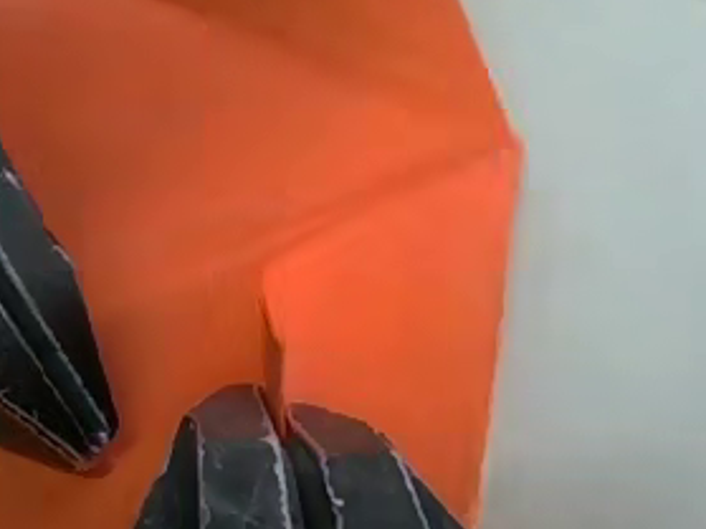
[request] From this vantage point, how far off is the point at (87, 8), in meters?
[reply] About 0.123 m from the camera.
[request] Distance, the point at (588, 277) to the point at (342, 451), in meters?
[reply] It's about 0.062 m.
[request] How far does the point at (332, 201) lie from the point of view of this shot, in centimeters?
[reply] 11.9 cm, roughly.
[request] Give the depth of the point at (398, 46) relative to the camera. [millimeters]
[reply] It's about 137 mm away.
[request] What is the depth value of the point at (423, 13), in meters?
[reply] It's roughly 0.142 m from the lens.
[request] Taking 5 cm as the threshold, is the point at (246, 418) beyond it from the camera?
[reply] yes
